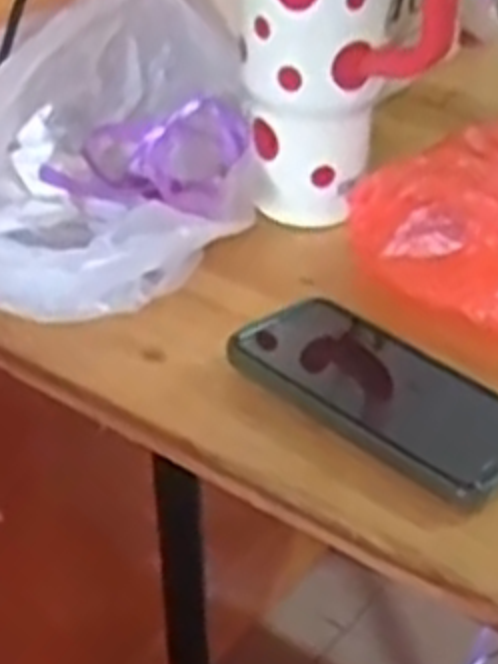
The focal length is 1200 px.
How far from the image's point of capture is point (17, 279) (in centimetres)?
63.2

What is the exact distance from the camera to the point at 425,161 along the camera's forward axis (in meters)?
0.709

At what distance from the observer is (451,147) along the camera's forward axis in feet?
2.337

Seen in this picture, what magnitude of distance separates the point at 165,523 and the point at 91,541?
2.56 inches

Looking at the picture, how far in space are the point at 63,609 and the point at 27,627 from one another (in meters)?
0.034

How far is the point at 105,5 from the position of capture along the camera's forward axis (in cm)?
73.3

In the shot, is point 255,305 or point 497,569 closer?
point 497,569

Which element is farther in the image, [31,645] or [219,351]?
[31,645]

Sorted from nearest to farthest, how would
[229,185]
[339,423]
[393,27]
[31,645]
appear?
[339,423] → [229,185] → [393,27] → [31,645]

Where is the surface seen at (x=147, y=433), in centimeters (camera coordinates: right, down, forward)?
(-5.1, 5.1, 61.1)

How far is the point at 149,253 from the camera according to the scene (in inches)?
24.22

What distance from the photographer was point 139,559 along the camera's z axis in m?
1.031

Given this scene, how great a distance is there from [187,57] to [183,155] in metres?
0.069

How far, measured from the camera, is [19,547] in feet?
3.183

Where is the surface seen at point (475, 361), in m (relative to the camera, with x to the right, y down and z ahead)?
(0.120, 0.015, 0.634)

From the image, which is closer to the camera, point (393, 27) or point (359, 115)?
point (359, 115)

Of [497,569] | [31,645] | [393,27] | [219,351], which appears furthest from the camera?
[31,645]

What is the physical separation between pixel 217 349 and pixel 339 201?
0.142m

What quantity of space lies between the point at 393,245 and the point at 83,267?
0.581 ft

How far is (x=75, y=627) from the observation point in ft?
3.400

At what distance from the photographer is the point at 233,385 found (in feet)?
2.059

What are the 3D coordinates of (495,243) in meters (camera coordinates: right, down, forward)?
(0.137, -0.049, 0.669)

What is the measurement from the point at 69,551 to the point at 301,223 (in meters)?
0.393
